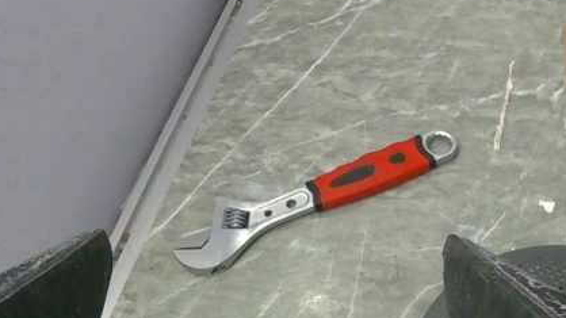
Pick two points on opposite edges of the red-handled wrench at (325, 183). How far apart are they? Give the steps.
Actual size ≈ 24.3 cm
Endpoints: (177, 255), (434, 131)
Apparent size = √((434 - 177)² + (255 - 131)²) = 285 px
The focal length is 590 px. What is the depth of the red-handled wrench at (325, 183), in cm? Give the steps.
Depth = focal length · actual size / apparent size = 590 · 24.3 / 285 = 50.3 cm
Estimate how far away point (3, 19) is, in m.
0.409
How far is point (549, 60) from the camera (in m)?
0.543
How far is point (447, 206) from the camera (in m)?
0.479
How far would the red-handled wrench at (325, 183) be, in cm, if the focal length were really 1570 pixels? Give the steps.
Depth = focal length · actual size / apparent size = 1570 · 24.3 / 285 = 133.9 cm
